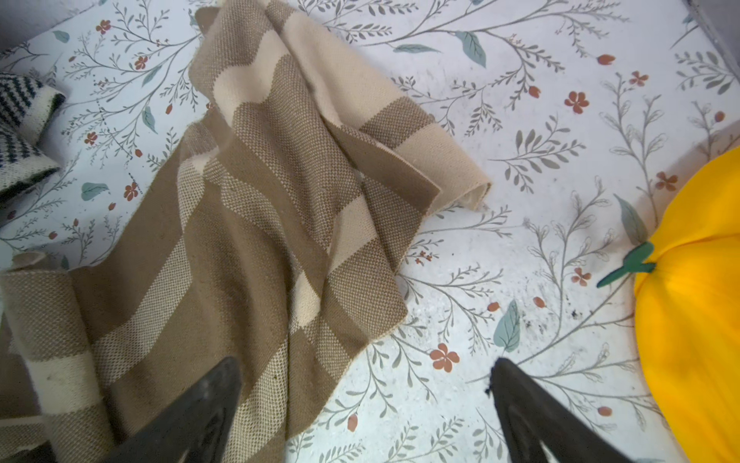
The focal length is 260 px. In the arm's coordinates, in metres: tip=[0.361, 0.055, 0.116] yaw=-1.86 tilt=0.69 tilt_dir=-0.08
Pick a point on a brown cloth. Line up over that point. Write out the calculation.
Brown cloth: pixel (250, 266)
Going straight down, the gripper lands at: (389, 334)
Offset right in the image ≈ -0.101 m
Offset up in the image ≈ 0.043 m
Image right, in the arm's axes = (cos(yaw), sin(yaw)) = (cos(-1.86), sin(-1.86)) = (-0.285, -0.958)
Image up, in the arm's axes = (-sin(yaw), cos(yaw)) = (0.958, -0.285)
Move = offset right * image right + offset up * image up = -0.101 * (-0.285, -0.958) + 0.043 * (0.958, -0.285) = (0.070, 0.085) m
Goal = tip + move = (0.361, 0.055) + (0.070, 0.085) = (0.431, 0.140) m
Distance to move = sqrt(0.070^2 + 0.085^2) = 0.110 m
Lined up to begin with (within 0.02 m)? 0.110 >= 0.02, so no
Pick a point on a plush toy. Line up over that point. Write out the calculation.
Plush toy: pixel (671, 315)
Going straight down, the gripper lands at: (389, 334)
Offset right in the image ≈ 0.166 m
Offset up in the image ≈ 0.016 m
Image right, in the arm's axes = (cos(yaw), sin(yaw)) = (cos(-1.86), sin(-1.86)) = (-0.285, -0.958)
Image up, in the arm's axes = (-sin(yaw), cos(yaw)) = (0.958, -0.285)
Move = offset right * image right + offset up * image up = 0.166 * (-0.285, -0.958) + 0.016 * (0.958, -0.285) = (-0.032, -0.164) m
Goal = tip + move = (0.361, 0.055) + (-0.032, -0.164) = (0.329, -0.109) m
Distance to move = sqrt((-0.032)^2 + (-0.164)^2) = 0.167 m
Lined up to begin with (within 0.02 m)? 0.167 >= 0.02, so no
